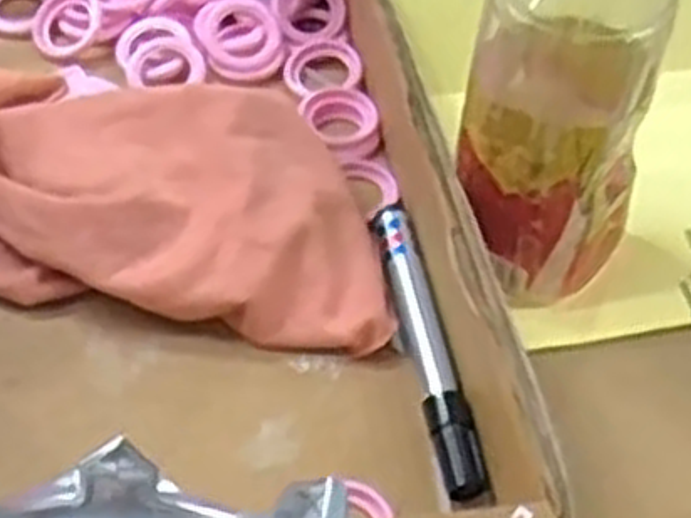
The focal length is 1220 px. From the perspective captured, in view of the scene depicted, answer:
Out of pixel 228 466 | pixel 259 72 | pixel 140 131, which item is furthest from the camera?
pixel 259 72

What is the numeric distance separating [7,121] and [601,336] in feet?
0.880

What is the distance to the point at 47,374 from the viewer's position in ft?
1.556

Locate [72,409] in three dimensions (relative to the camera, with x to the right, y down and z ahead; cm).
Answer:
(-10.5, 5.8, 46.6)

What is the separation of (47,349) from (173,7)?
0.204 m

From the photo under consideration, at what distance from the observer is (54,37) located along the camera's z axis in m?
0.596

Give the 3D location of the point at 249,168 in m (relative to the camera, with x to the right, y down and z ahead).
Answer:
(-0.040, -0.037, 0.497)

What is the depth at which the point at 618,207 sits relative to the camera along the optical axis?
48.8 cm

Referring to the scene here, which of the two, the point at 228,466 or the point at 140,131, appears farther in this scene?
the point at 140,131

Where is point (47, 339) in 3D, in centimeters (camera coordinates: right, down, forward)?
(-11.9, 3.2, 48.2)

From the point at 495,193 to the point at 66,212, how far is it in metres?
0.168

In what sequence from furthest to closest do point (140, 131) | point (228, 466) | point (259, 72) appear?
1. point (259, 72)
2. point (140, 131)
3. point (228, 466)

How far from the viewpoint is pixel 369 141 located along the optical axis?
1.826 feet

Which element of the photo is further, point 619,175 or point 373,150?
point 373,150

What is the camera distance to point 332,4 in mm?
610

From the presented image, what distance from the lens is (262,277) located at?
18.90 inches

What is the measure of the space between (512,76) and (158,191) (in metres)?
0.158

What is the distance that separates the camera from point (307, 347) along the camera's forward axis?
48.0cm

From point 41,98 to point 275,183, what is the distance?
0.413ft

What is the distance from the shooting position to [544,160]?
17.50 inches

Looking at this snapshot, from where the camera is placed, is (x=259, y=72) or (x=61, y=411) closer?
(x=61, y=411)

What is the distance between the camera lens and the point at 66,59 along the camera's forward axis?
58.4 cm

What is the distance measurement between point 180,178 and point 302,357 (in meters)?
0.093
